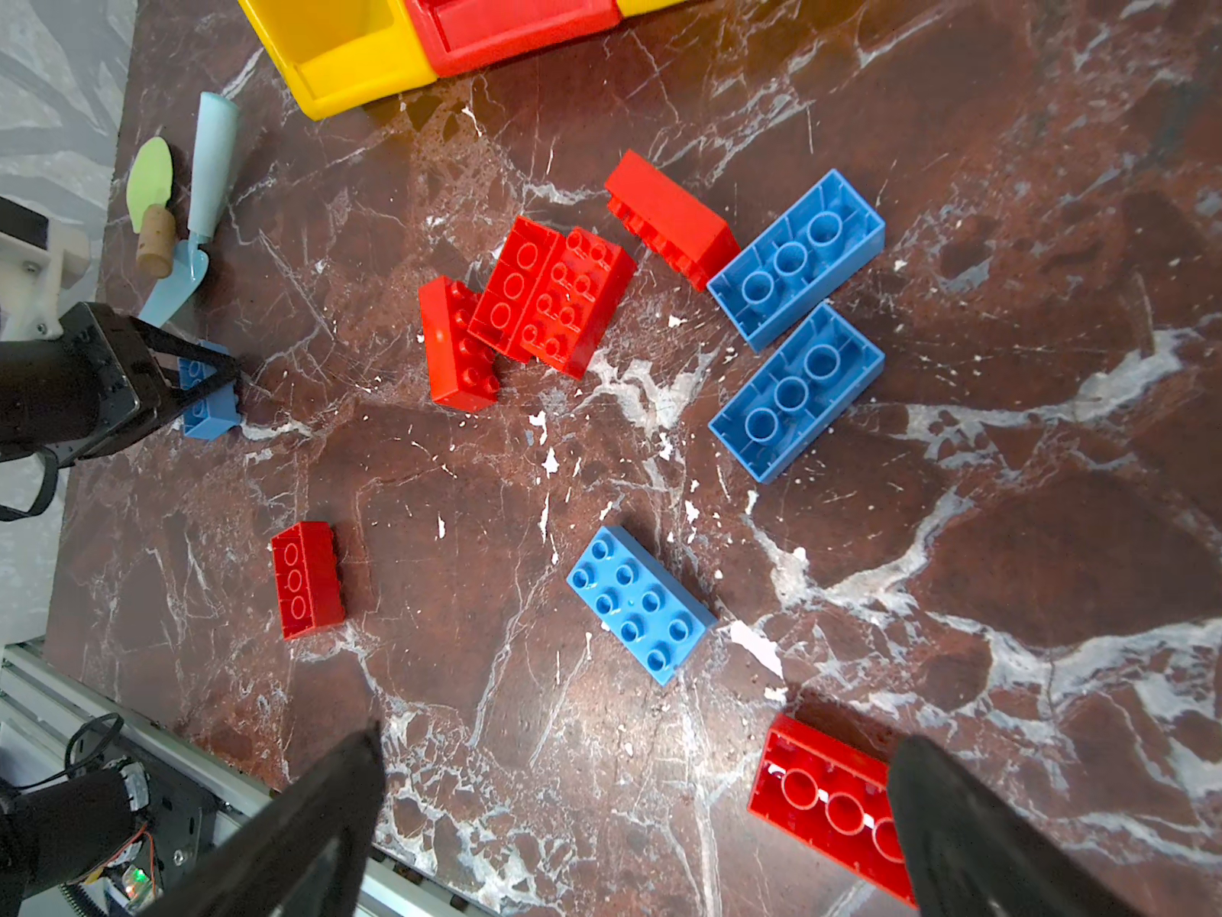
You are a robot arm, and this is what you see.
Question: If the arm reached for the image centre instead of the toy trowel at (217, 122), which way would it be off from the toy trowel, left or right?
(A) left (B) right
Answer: (B)

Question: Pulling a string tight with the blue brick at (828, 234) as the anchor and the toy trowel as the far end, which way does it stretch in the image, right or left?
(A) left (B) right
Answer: (A)

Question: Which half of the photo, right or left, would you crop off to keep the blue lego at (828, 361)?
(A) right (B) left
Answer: (B)

